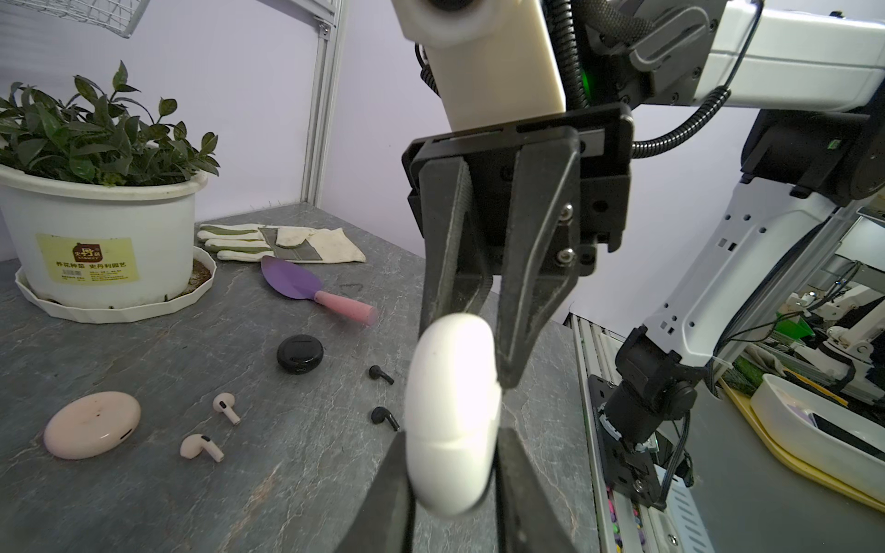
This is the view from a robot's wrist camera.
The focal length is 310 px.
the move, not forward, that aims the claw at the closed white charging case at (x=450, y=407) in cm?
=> 0.1 cm to the right and 3.2 cm up
